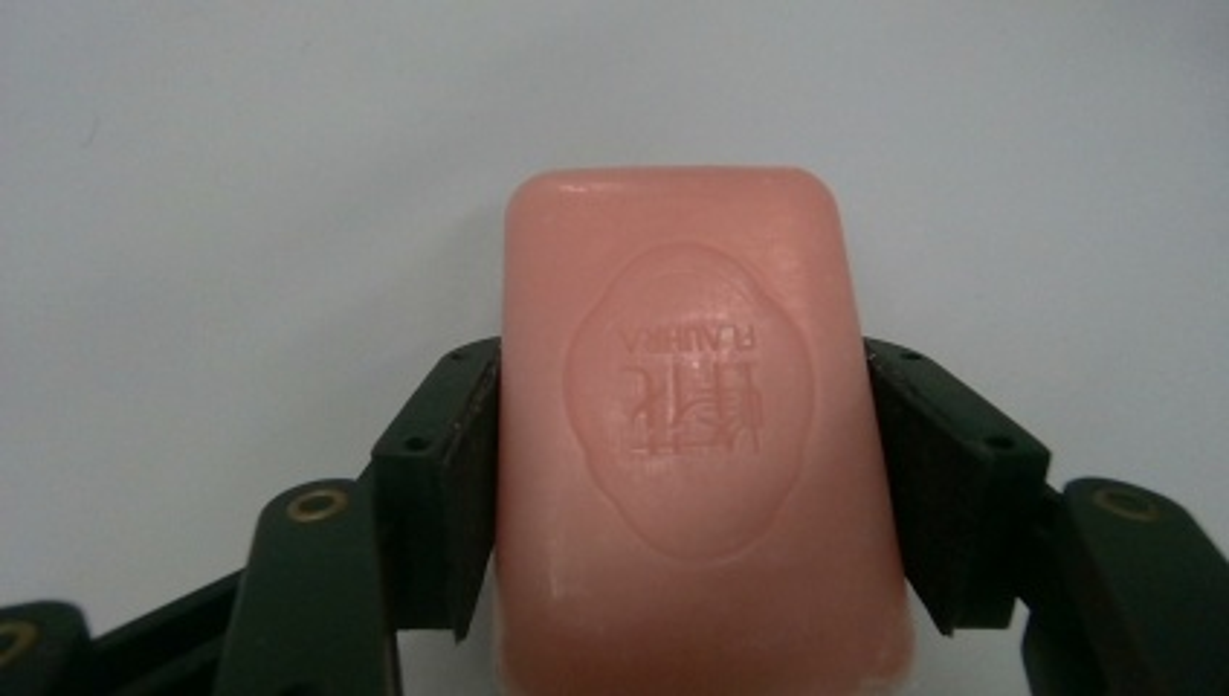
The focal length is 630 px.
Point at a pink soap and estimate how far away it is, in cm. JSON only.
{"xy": [697, 558], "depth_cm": 7.4}
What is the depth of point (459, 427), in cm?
7.3
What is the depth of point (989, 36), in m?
0.143
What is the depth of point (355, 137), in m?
0.132
